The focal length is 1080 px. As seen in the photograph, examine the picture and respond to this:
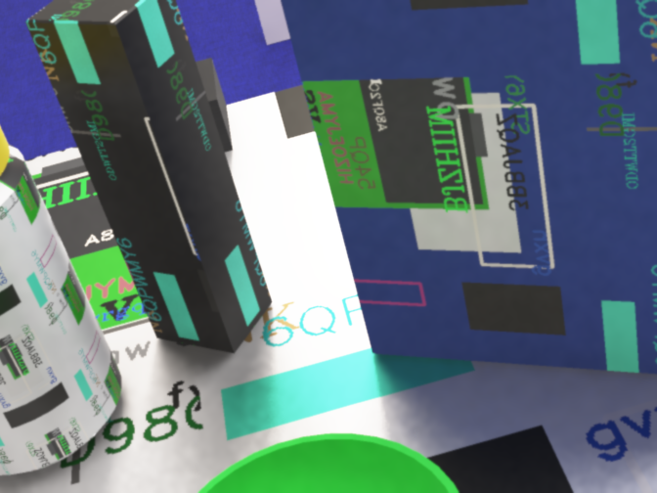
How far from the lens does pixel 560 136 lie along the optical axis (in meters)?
0.380

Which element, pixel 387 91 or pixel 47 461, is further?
pixel 47 461

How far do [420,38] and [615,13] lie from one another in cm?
6.7

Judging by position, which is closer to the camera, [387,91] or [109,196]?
[387,91]

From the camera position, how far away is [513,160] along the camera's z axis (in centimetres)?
39.3

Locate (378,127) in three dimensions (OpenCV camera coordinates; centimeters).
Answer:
(1.9, -4.5, 40.3)

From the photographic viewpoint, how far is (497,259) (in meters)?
0.424

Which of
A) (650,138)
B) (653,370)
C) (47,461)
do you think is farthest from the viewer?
(47,461)

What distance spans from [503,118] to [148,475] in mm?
210

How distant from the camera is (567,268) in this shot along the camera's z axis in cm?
41.6

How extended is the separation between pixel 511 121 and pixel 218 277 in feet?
0.538

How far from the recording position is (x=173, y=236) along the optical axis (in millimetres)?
468

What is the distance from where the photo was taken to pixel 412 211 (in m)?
0.423

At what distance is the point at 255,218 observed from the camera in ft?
1.939

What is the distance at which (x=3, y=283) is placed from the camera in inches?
16.38

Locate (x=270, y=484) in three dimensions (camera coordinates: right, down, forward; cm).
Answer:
(-2.2, 8.9, 40.4)

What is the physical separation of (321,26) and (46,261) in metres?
0.148
